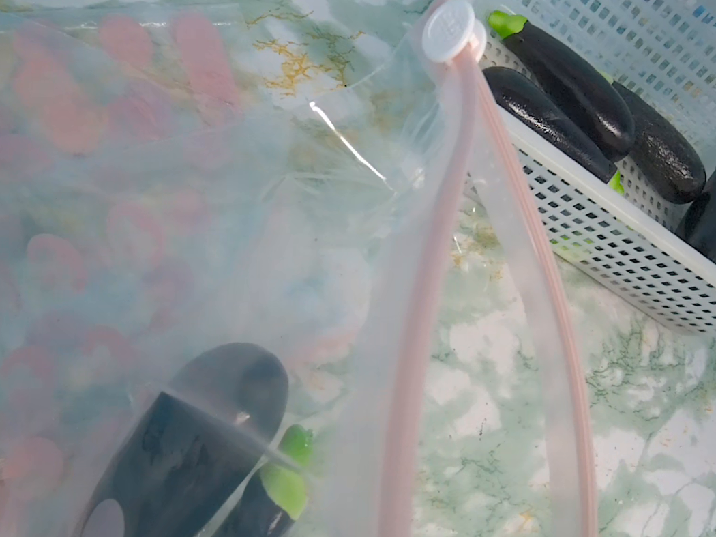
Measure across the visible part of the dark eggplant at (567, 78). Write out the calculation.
True span ≈ 15.2 cm
Edges: (503, 12), (633, 145)
Apparent span = sqrt((633 - 503)^2 + (145 - 12)^2) = 186 px
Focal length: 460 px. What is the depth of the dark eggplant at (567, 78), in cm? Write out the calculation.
Distance from the camera = focal length * true span / apparent span = 460 * 15.2 / 186 = 37.6 cm
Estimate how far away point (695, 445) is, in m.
0.395
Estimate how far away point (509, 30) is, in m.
0.388
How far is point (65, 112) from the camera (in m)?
0.260
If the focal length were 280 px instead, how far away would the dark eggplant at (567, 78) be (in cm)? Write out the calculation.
Distance from the camera = focal length * true span / apparent span = 280 * 15.2 / 186 = 22.9 cm
